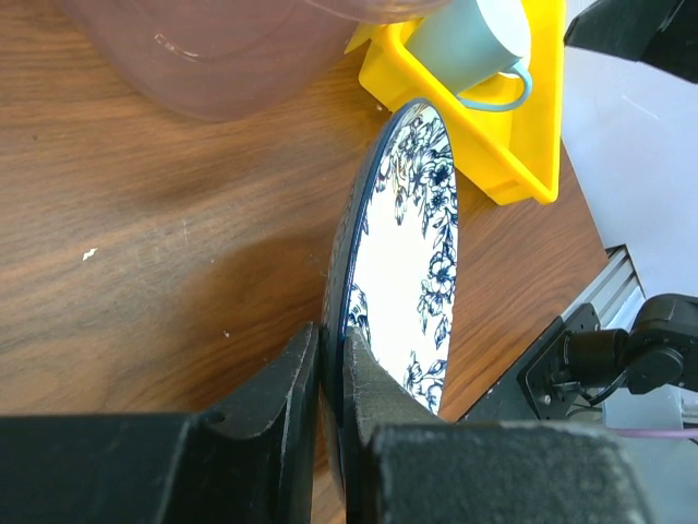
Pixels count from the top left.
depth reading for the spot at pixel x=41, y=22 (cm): 24
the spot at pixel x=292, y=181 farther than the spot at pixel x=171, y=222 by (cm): 6
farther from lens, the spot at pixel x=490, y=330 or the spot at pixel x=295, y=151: spot at pixel x=490, y=330
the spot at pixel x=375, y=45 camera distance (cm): 35
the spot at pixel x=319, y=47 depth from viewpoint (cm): 36
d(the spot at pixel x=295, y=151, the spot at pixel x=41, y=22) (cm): 17
